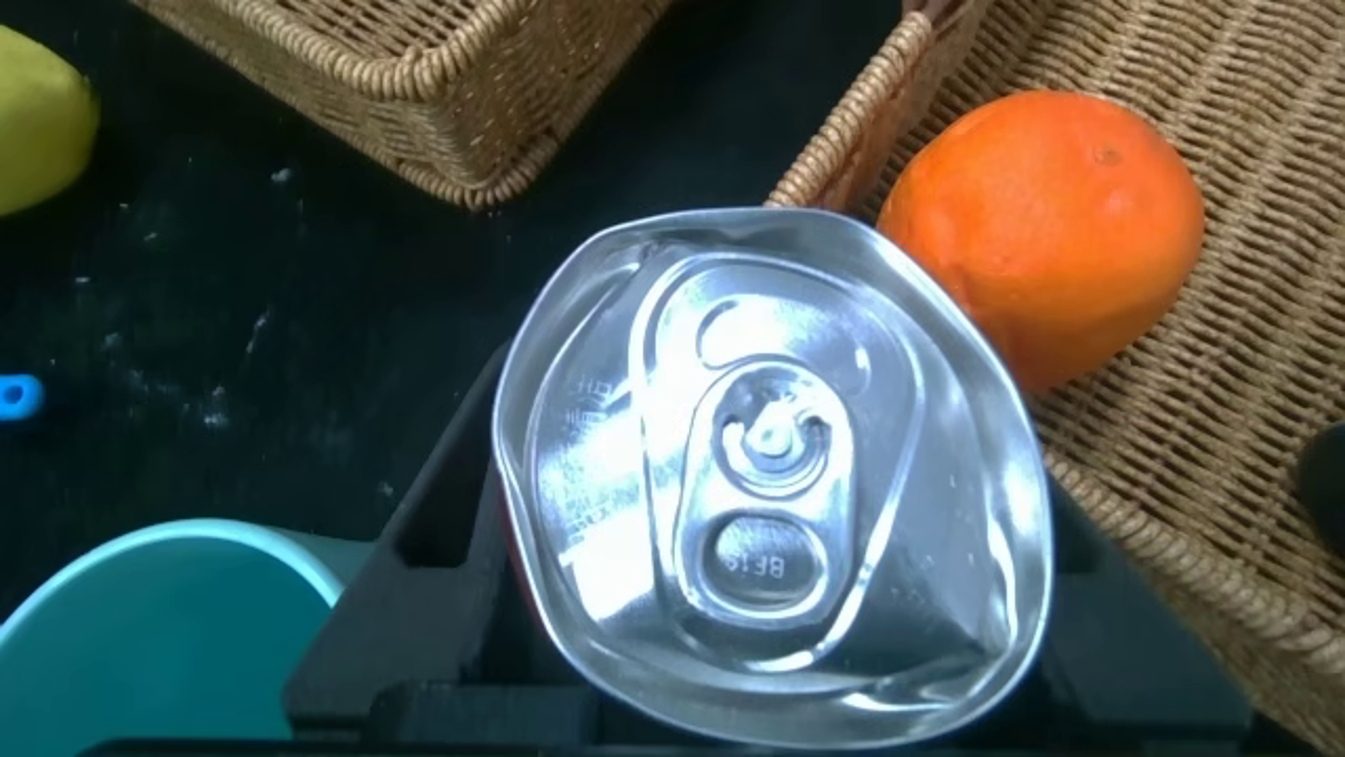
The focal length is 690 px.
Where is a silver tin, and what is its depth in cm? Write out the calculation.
Location: (768, 455)
Edges: (503, 478), (1045, 478)
Span in pixels = 1045 - 503 = 542 px
True span ≈ 6.5 cm
Distance = focal length * true span / span in pixels = 690 * 6.5 / 542 = 8.3 cm
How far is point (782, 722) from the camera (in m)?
0.072
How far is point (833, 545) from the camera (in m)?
0.078
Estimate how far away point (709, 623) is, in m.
0.076
